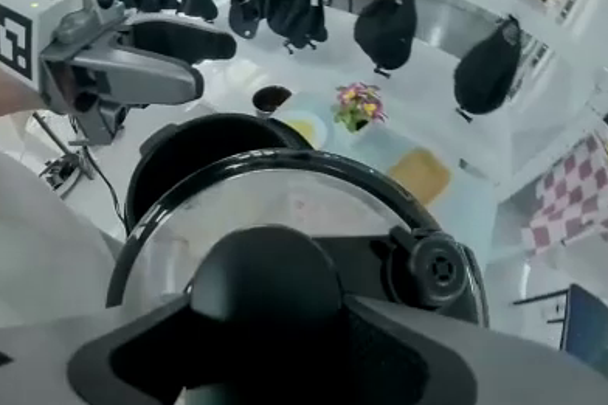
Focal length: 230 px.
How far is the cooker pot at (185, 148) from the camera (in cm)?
30.2
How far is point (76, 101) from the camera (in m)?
0.15
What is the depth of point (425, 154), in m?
0.49
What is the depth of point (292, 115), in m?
0.60
